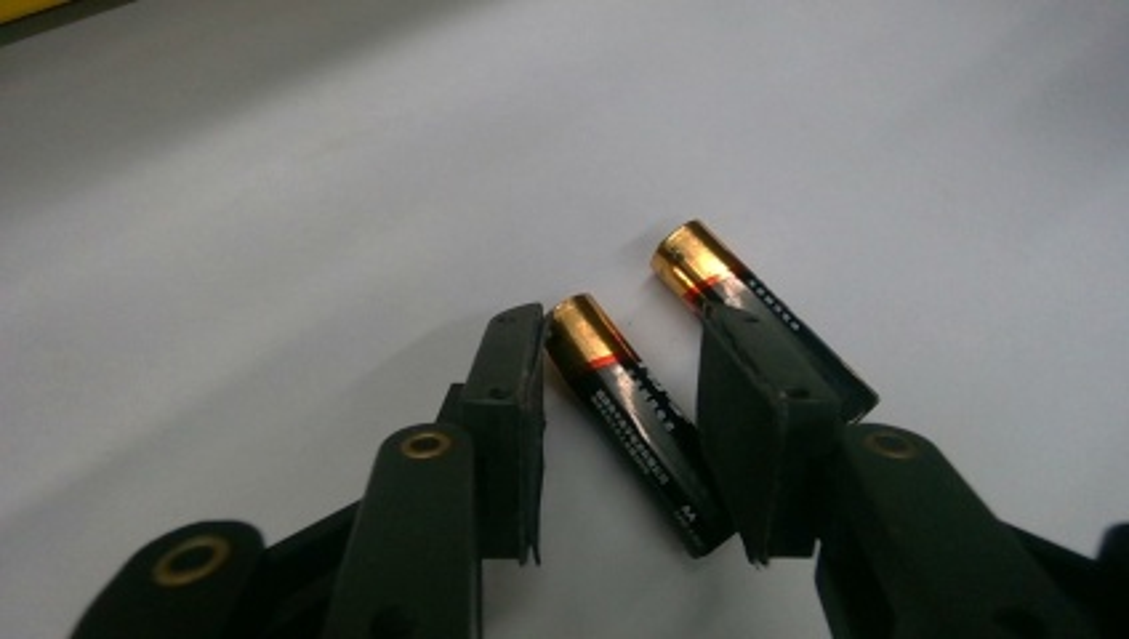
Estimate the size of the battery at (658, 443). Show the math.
True size ≈ 5.0 cm
Opposite edges: (559, 304), (726, 538)
Apparent size = √((726 − 559)² + (538 − 304)²) = 287 px
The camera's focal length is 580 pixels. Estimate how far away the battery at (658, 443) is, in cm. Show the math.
Distance = focal length × true size ÷ apparent size = 580 × 5.0 ÷ 287 = 10.1 cm
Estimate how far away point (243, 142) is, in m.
0.132
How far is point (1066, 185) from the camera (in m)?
0.143
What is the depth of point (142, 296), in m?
0.113
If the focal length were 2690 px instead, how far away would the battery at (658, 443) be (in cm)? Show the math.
Distance = focal length × true size ÷ apparent size = 2690 × 5.0 ÷ 287 = 46.9 cm
